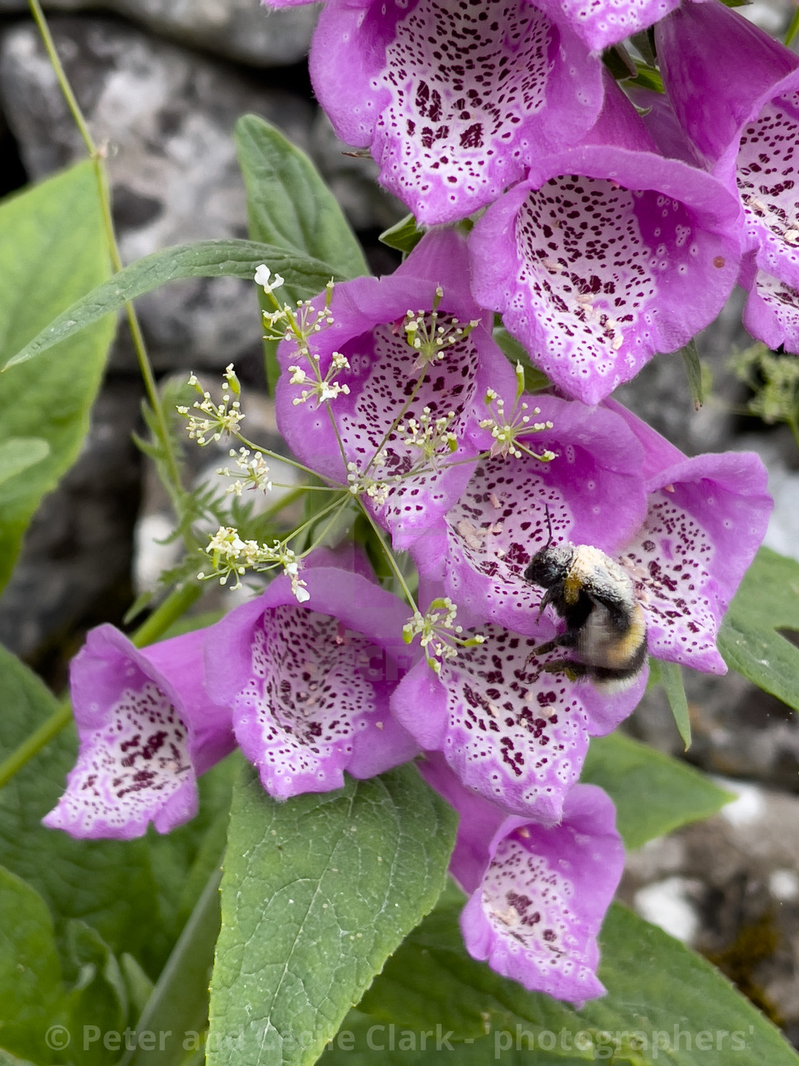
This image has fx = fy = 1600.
the green stem at <391, 561> depth:
17.5 cm.
the magenta petal at <606, 259> camera range:
17.2 cm.
the veined leaf at <291, 213> z-depth:
22.5 cm.
range to the bumblebee:
18.0 cm.
viewer distance to pixel <314, 788>:
17.9 cm.
measured distance the bumblebee at <591, 613> to the magenta petal at <606, 259>:
3.9 cm.
pixel <439, 250> z-depth:
17.9 cm.
Euclidean distance pixel <314, 788> to the green stem at <391, 561>:
2.7 cm.
